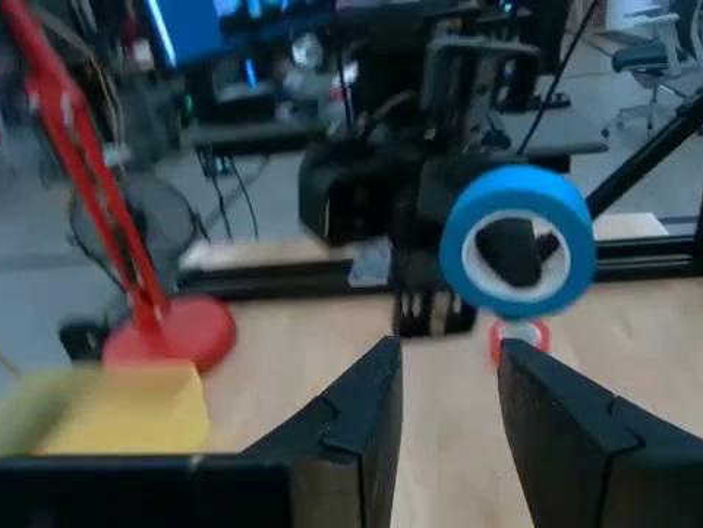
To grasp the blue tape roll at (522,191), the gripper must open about 5.8 cm.
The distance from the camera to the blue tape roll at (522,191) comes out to 17.5 cm.
